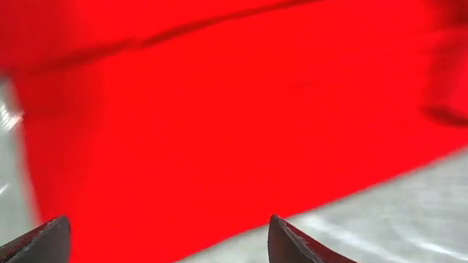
**Question:** From the camera, how far is the red cloth at (169,139)? In cm, please.
**Answer:** 28.8 centimeters

